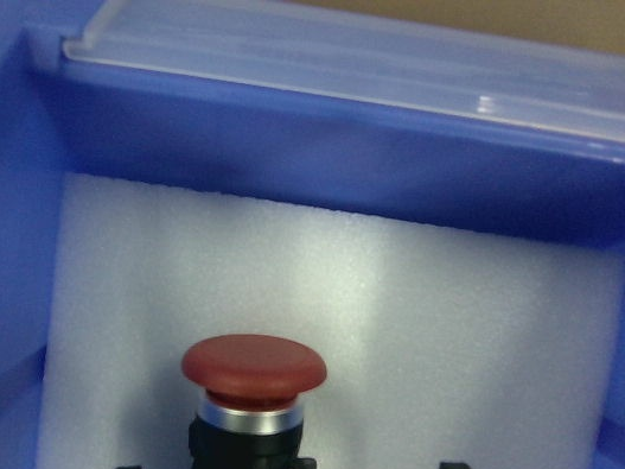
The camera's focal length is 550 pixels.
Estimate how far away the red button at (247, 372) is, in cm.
14.8
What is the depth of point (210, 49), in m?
0.127
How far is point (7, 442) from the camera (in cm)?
14.6
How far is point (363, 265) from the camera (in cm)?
16.8
